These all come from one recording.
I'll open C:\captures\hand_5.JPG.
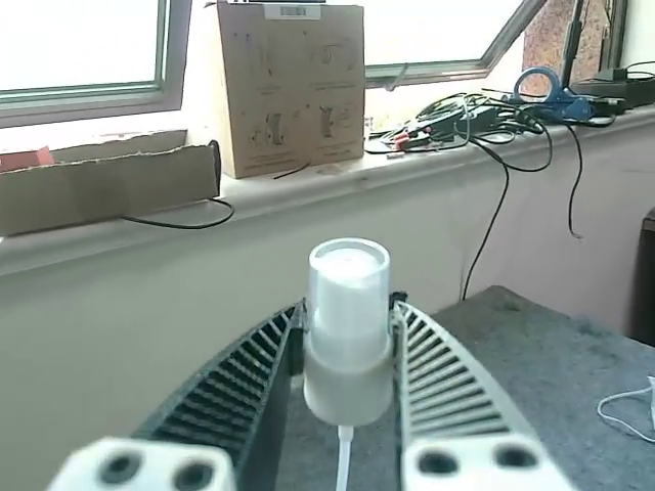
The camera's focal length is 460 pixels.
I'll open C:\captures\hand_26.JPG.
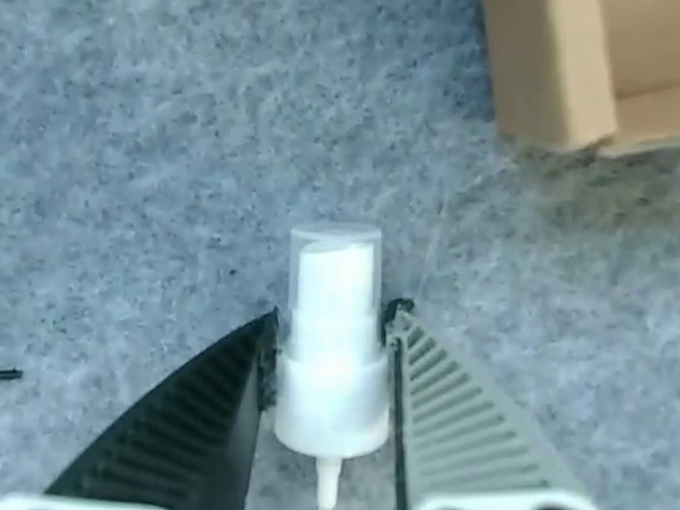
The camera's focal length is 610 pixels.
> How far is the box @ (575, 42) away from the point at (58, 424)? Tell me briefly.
Straight-line distance, the box @ (575, 42) to the point at (58, 424): 12.9 cm.
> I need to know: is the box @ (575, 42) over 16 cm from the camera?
no
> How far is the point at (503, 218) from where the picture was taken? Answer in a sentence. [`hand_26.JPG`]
The camera depth at the point at (503, 218) is 11.8 cm.
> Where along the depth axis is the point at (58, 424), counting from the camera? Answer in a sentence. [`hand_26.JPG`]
From where the picture was taken, the point at (58, 424) is about 13.6 cm away.
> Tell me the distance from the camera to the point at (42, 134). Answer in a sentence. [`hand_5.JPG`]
In camera coordinates, the point at (42, 134) has a depth of 81.2 cm.
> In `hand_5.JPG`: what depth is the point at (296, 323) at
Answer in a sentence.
The camera is separated from the point at (296, 323) by 12.9 cm.
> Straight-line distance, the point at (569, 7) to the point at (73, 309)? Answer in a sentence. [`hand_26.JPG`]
The straight-line distance between the point at (569, 7) and the point at (73, 309) is 10.9 cm.
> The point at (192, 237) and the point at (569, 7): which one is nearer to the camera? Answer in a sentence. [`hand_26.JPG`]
Looking at the point at (192, 237) and the point at (569, 7), what sits nearer the lens is the point at (569, 7).
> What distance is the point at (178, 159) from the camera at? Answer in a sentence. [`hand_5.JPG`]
From the lens, the point at (178, 159) is about 40.8 cm away.
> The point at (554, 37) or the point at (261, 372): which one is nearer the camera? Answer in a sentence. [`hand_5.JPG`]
In the depth comparison of the point at (554, 37) and the point at (261, 372), the closer one is the point at (261, 372).
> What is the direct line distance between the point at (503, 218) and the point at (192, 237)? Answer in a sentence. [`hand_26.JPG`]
The distance from the point at (503, 218) to the point at (192, 237) is 6.1 cm.
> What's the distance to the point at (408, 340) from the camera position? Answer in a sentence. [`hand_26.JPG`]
The point at (408, 340) lies at roughly 11.4 cm from the camera.
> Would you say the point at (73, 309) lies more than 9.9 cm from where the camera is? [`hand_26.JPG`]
yes
